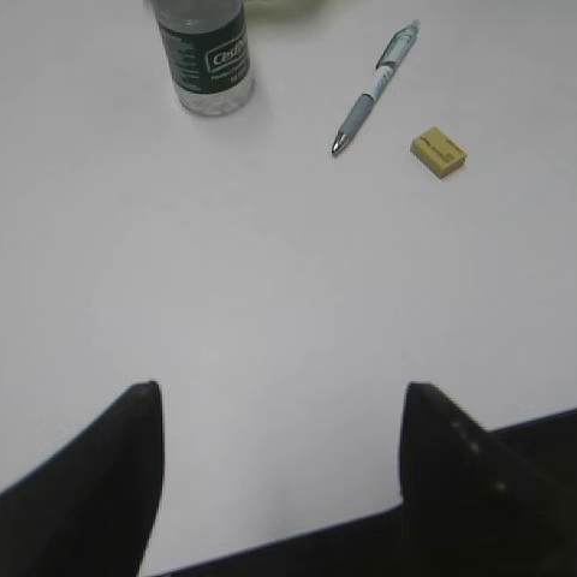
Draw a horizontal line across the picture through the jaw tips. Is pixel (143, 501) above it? no
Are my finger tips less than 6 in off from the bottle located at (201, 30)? no
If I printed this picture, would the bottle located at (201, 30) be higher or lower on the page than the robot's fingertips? higher
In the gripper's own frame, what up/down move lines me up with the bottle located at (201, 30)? 80 mm up
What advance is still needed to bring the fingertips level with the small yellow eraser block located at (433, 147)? 308 mm
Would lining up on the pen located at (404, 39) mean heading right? yes
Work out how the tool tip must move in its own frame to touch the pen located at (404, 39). 100 mm right, then 75 mm up, then 391 mm forward
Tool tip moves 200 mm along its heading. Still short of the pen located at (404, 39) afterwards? yes
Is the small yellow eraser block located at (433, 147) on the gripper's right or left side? right
